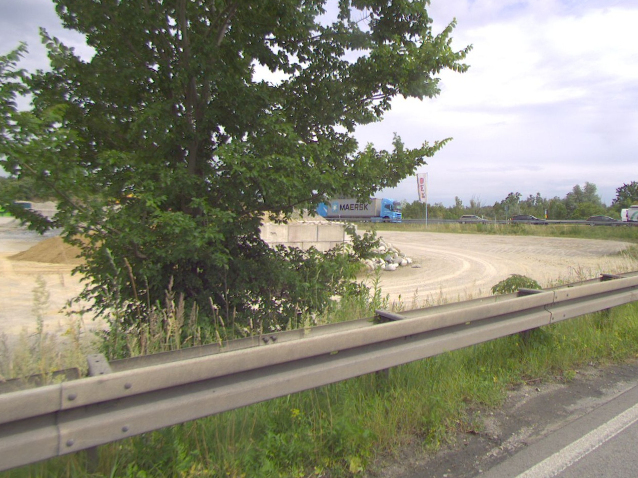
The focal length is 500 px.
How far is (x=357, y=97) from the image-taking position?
507cm

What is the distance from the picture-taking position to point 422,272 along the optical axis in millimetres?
25366

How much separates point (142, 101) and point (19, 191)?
1.63 m

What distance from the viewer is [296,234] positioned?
932 inches

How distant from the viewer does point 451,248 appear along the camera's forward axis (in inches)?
1520

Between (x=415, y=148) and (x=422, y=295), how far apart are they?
12439 mm

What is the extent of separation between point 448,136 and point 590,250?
36717mm

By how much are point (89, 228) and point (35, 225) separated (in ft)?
1.34

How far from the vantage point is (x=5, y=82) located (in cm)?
376

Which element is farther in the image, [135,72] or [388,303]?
[388,303]

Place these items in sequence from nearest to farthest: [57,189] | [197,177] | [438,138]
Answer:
[57,189]
[197,177]
[438,138]

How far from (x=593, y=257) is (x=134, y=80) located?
1354 inches

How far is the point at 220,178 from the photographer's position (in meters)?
5.15

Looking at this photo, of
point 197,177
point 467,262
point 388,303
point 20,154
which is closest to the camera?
point 20,154

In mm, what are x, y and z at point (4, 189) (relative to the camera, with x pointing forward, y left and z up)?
(4398, 2621, 407)

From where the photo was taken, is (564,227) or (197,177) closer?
(197,177)

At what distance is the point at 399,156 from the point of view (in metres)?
6.18

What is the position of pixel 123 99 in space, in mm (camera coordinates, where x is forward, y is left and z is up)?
(5847, 2214, 1535)

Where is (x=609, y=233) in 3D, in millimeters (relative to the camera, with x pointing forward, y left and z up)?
(56248, -33724, 562)

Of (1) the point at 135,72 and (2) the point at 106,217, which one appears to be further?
(1) the point at 135,72

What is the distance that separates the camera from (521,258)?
3211 centimetres

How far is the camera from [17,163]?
377cm

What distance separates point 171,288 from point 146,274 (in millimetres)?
840
